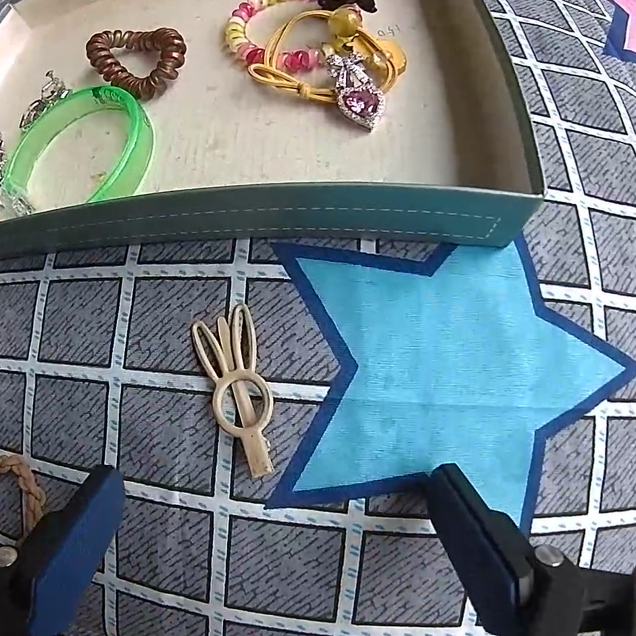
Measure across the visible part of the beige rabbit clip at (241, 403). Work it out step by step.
Real span ≈ 5.4 cm
Opposite edges: (219, 317), (261, 477)
Span in the image = √((261 - 219)² + (477 - 317)²) = 165 px
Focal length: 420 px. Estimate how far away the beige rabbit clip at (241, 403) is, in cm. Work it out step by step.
Distance from the camera = focal length × real span / span in the image = 420 × 5.4 / 165 = 13.7 cm
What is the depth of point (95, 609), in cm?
13.2
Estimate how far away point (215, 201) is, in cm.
11.2
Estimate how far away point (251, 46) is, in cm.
14.2
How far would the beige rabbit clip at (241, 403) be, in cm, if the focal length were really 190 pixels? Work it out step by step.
Distance from the camera = focal length × real span / span in the image = 190 × 5.4 / 165 = 6.2 cm
